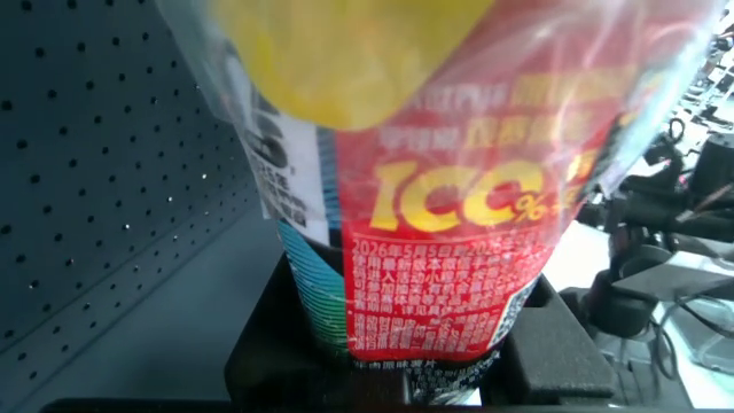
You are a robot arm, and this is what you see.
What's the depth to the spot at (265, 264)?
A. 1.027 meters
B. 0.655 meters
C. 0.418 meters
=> C
